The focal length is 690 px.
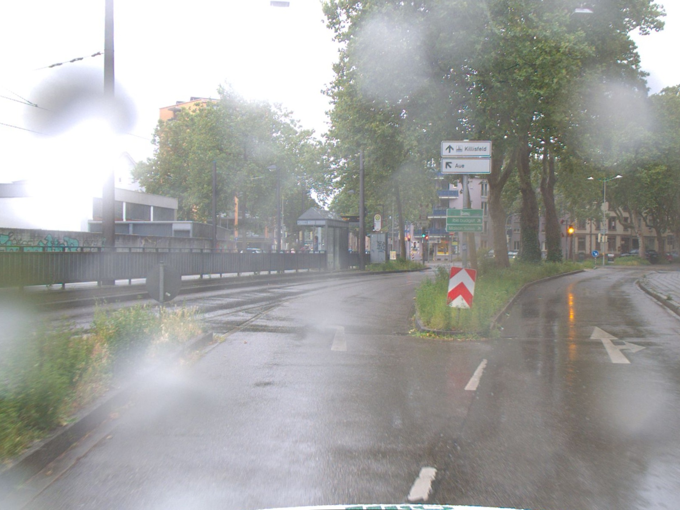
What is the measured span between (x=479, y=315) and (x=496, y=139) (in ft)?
34.0

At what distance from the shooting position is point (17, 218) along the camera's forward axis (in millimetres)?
42904

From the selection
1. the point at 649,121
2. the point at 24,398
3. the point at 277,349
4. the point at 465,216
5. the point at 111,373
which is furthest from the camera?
the point at 649,121

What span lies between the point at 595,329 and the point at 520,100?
9892mm

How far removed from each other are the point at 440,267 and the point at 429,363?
5.91 feet

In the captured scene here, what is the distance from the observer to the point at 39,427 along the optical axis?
5065 millimetres

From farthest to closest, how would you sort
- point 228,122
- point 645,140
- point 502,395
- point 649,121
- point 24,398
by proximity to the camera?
point 649,121 → point 645,140 → point 228,122 → point 502,395 → point 24,398

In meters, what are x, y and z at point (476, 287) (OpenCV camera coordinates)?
(2.68, 0.61, 13.41)

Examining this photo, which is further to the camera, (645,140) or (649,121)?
(649,121)

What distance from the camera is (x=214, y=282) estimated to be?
24.1 metres

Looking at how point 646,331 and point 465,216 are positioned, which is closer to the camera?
point 646,331

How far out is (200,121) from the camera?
230 ft

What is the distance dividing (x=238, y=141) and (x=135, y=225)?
2360cm

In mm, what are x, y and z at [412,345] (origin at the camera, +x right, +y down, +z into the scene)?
(1427, 1706, 13549)

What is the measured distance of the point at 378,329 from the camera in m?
13.6

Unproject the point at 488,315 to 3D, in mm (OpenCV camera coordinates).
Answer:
(2923, 1128, 13402)

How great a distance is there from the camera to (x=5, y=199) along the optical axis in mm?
43049

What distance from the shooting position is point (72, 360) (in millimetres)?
6061

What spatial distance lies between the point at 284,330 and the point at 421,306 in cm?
277

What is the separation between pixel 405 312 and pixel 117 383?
735cm

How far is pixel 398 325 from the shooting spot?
13.6 m

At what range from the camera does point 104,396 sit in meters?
6.35

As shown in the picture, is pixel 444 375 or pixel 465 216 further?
pixel 465 216
